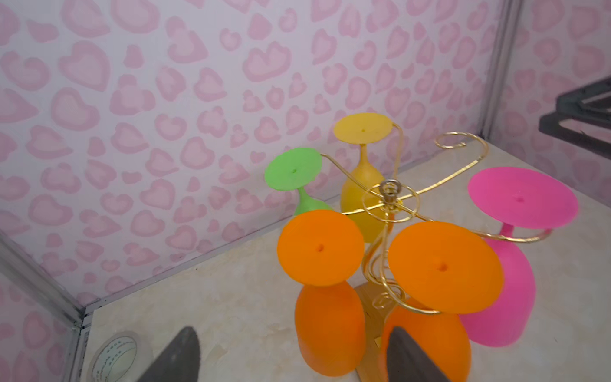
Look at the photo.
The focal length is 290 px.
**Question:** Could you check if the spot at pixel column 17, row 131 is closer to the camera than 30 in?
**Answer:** yes

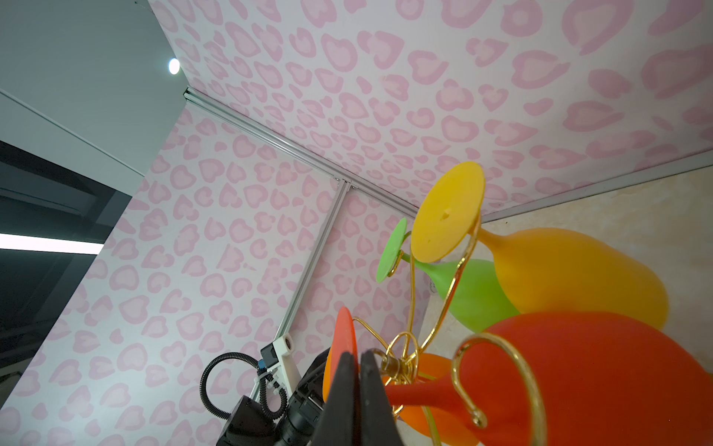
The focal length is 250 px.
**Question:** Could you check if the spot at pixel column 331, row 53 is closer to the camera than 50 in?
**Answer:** yes

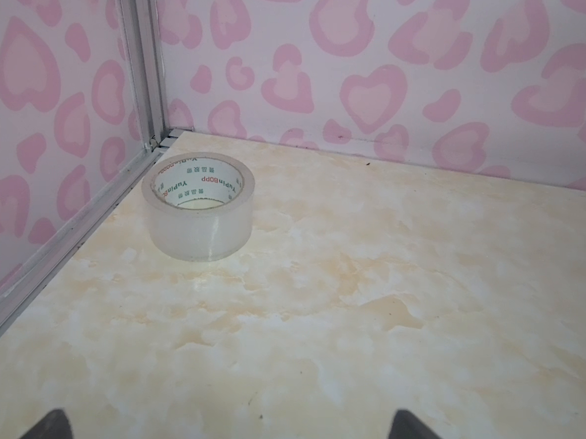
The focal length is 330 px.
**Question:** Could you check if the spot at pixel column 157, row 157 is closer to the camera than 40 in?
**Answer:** yes

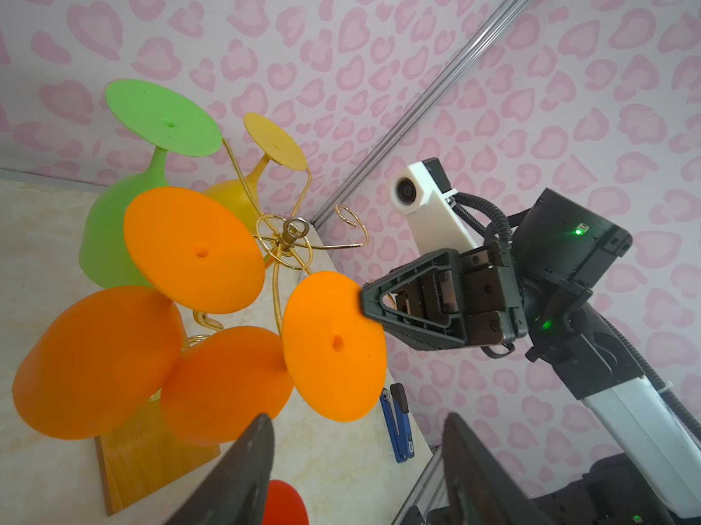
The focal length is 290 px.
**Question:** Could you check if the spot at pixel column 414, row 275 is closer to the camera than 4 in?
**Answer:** no

